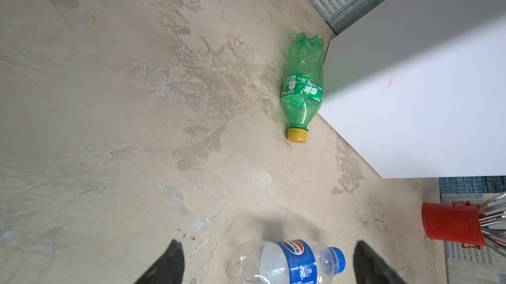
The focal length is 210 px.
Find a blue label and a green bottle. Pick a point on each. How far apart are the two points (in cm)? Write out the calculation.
Blue label: pixel (296, 249), depth: about 24.1 cm
Green bottle: pixel (302, 83), depth: about 31.1 cm
Difference in the image plane: about 19.2 cm
Depth difference = 31.1 - 24.1 = 7.0 cm
Total distance = sqrt(difference in the image plane^2 + depth difference^2) = sqrt(19.2^2 + 7.0^2) = 20.4 cm
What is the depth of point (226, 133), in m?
0.272
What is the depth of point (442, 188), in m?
0.770
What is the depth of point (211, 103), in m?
0.269
